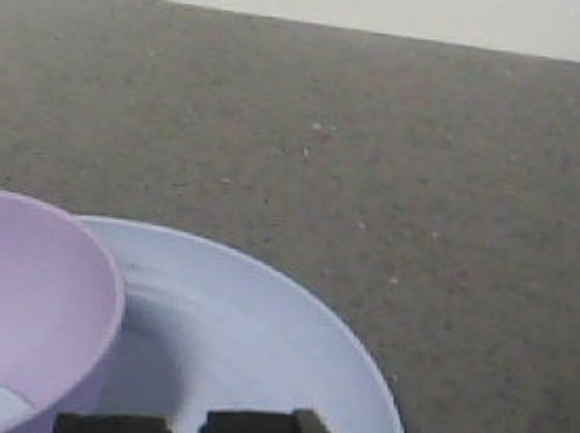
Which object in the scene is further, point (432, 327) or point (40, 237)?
point (432, 327)

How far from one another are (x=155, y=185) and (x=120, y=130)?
0.059 meters

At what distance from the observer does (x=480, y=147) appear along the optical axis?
54.1cm

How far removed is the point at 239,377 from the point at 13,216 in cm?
9.6

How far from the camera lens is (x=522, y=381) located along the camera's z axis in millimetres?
385

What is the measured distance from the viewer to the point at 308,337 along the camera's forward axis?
361 mm

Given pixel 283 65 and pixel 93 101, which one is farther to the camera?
pixel 283 65

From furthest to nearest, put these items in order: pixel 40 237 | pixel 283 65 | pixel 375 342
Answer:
pixel 283 65 > pixel 375 342 > pixel 40 237

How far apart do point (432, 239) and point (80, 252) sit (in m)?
0.184

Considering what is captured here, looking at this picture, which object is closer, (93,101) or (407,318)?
(407,318)

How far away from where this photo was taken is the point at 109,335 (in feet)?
0.929

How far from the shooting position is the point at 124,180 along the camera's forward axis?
48.5 centimetres

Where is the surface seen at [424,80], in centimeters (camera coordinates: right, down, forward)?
(7.6, -7.8, 61.0)

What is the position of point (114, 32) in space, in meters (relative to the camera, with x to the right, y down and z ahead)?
(-0.109, -0.115, 0.640)

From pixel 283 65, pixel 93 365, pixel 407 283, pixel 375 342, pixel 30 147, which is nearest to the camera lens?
pixel 93 365

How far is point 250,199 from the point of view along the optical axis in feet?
1.569

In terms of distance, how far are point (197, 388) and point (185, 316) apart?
3.4 centimetres

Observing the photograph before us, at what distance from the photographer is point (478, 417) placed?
36.6 cm

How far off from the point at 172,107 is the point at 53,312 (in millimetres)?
235

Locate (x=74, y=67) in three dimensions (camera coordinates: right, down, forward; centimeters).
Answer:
(-12.4, -8.6, 59.1)

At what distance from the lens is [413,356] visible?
1.282 ft

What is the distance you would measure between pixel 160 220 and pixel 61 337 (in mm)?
128

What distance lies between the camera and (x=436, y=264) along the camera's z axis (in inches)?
17.54
